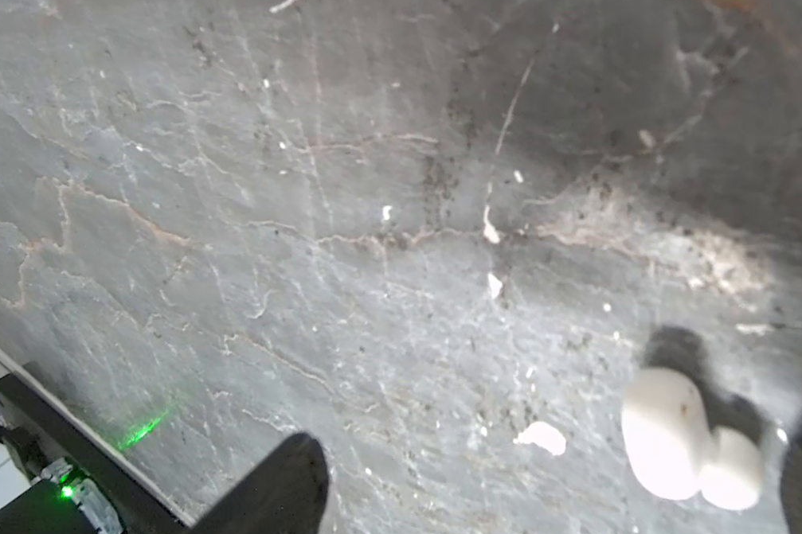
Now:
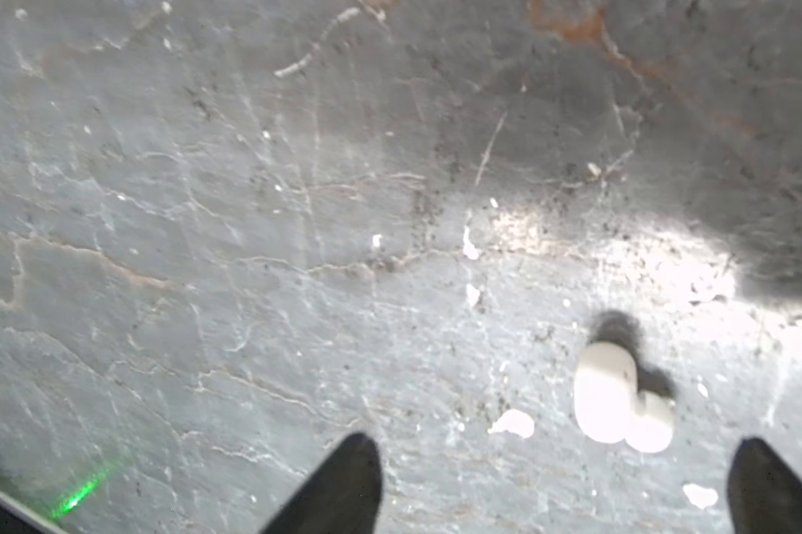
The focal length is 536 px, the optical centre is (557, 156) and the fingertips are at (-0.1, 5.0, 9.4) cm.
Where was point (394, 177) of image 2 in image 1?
[402, 138]
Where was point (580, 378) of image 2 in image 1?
[621, 401]
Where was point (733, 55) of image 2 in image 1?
out of view
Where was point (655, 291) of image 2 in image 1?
[724, 305]
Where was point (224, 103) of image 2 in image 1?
[223, 45]
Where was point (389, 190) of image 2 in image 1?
[397, 154]
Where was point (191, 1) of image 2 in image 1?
out of view
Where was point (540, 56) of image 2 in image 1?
out of view
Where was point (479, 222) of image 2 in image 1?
[501, 199]
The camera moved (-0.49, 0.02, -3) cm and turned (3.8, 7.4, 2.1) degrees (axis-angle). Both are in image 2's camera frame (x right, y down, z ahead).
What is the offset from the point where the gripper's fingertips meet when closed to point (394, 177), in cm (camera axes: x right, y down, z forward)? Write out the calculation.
In image 1: (402, 138)
Lens distortion: small
Corrected for the turn = (402, 138) rotated by (-3.8, -7.4, -2.1) degrees = (324, 181)
Parallax in x = 324 - 394 = -70 px
Pixels from centre = 324 - 557 = -233 px
Depth = (focal length × move right - pixels from centre × move ahead) / parallax = (536 × (-0.49) - (-233) × (-3)) / (-70) = (-262.64 - 699) / (-70) = -961.64 / (-70) = 13.7 cm
Right of the camera = (x - centre x) × depth / focal length = (394 - 557) × 13.7 / 536 = -4.2 cm
Down from the camera = (y - centre y) × depth / focal length = (177 - 156) × 13.7 / 536 = 0.5 cm
From the fingertips = (right, down, depth) - fingertips = (-4.2, 0.5, 13.7) - (-0.1, 5.0, 9.4) = (-4.1, -4.5, 4.3) cm
Between the fingers? no
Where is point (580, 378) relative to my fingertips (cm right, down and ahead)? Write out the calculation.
In image 1: (621, 401)
Lens distortion: small
Corrected for the turn = (621, 401) rotated by (-3.8, -7.4, -2.1) degrees = (562, 442)
Parallax in y = 442 - 378 = 64 px
Pixels from centre = 442 - 156 = 286 px
Depth = (focal length × move down - pixels from centre × move ahead) / parallax = (536 × 0.02 - 286 × (-3)) / 64 = (10.72 - (-858)) / 64 = 868.72 / 64 = 13.6 cm
Right of the camera ≈ 0.6 cm
Down from the camera ≈ 5.3 cm
From the fingertips = (right, down, depth) - fingertips = (0.6, 5.3, 13.6) - (-0.1, 5.0, 9.4) = (0.7, 0.3, 4.2) cm
Between the fingers? no
